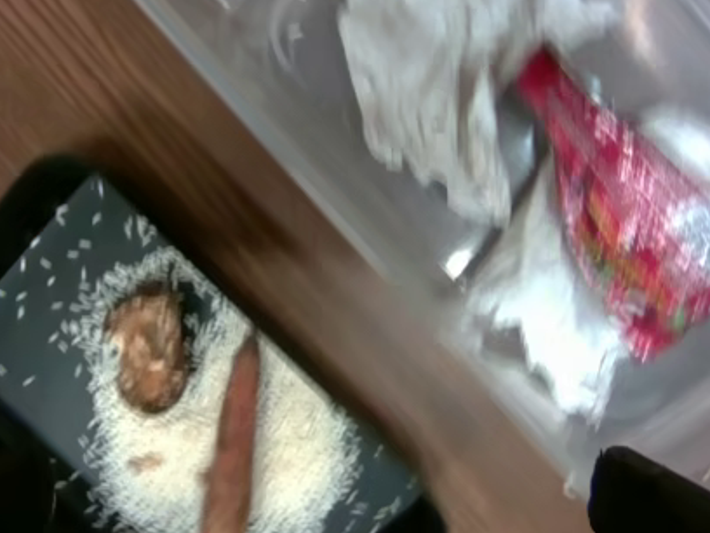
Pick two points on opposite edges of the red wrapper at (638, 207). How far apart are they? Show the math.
True size ≈ 13.1 cm
Opposite edges: (544, 50), (704, 317)
Apparent size = √((704 − 544)² + (317 − 50)²) = 311 px
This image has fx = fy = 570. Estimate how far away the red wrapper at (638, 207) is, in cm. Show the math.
Distance = focal length × true size / apparent size = 570 × 13.1 / 311 = 24.0 cm
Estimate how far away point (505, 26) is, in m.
0.248
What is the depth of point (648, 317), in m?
0.239
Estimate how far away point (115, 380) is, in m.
0.314
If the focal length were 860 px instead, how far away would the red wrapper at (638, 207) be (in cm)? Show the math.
Distance = focal length × true size / apparent size = 860 × 13.1 / 311 = 36.2 cm
